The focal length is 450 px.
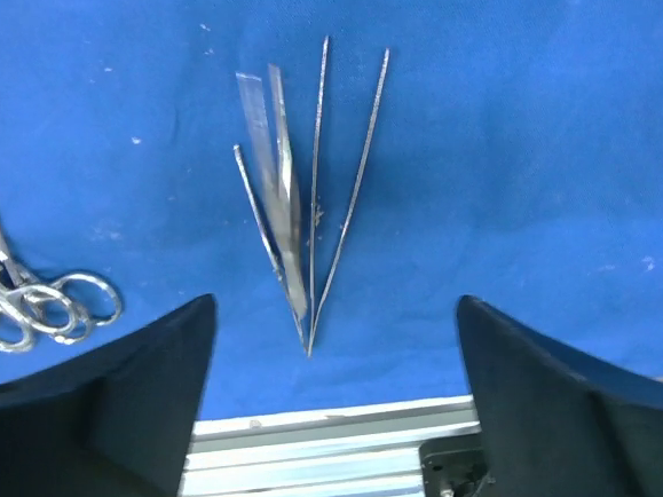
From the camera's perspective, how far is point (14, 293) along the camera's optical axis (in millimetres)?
196

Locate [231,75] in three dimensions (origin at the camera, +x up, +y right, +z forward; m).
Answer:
(0.058, -0.033, 0.151)

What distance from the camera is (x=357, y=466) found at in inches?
11.02

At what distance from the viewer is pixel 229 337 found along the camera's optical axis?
0.214 metres

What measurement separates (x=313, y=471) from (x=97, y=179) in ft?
0.708

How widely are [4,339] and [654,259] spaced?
0.983 feet

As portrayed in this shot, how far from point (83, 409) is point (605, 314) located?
0.688 ft

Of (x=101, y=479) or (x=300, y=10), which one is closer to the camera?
(x=101, y=479)

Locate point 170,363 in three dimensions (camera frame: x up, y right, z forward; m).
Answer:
(-0.028, -0.039, 0.110)

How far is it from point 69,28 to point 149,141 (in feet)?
0.136

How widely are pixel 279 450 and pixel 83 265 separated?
15.9cm

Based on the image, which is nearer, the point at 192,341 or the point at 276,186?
the point at 192,341

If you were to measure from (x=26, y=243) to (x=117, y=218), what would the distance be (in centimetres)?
4.3

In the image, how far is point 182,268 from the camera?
0.634ft

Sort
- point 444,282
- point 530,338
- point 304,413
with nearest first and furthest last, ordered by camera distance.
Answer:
point 530,338, point 444,282, point 304,413

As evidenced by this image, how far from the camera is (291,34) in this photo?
14.5 centimetres

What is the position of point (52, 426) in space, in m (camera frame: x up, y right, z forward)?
(-0.026, -0.041, 0.066)

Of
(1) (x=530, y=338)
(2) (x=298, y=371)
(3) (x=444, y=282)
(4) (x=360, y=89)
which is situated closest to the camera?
(1) (x=530, y=338)

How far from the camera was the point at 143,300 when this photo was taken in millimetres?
203

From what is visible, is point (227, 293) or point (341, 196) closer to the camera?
point (341, 196)

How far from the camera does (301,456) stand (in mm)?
275

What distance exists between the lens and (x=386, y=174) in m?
0.168

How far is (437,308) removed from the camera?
7.93 inches
